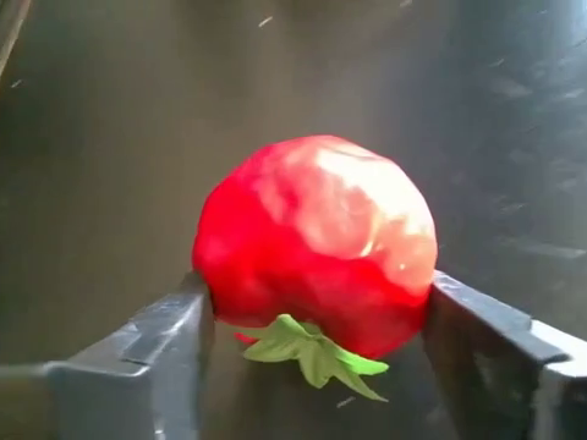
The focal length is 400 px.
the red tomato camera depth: 0.083 m
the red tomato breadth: 0.056 m
